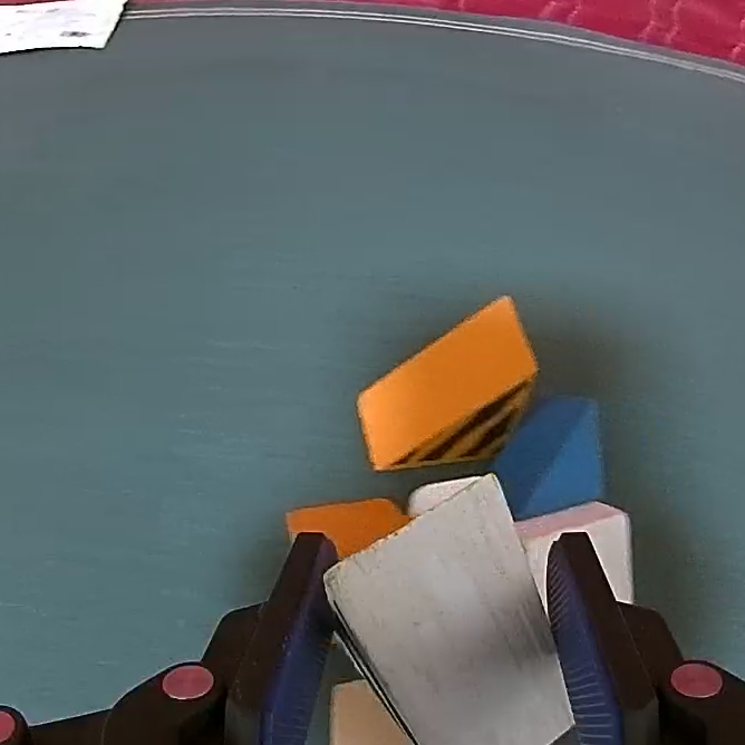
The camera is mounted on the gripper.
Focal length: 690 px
Which thirds line would the blue block at (x=552, y=465) have to cross the centre of the frame to reach: left or right? left
Pulling the blue block at (x=552, y=465) to centre it in the picture: is the leading edge its right or left side? left
